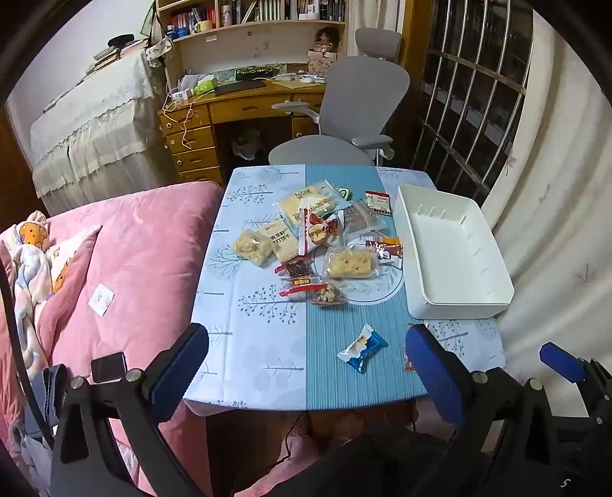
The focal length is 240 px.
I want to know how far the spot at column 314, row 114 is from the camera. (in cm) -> 117.2
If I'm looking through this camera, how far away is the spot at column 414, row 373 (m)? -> 0.354
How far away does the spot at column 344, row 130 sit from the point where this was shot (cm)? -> 109.6
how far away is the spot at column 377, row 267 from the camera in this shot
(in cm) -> 48.9
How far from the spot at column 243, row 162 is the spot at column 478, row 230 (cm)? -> 169.7
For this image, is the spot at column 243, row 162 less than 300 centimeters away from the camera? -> yes
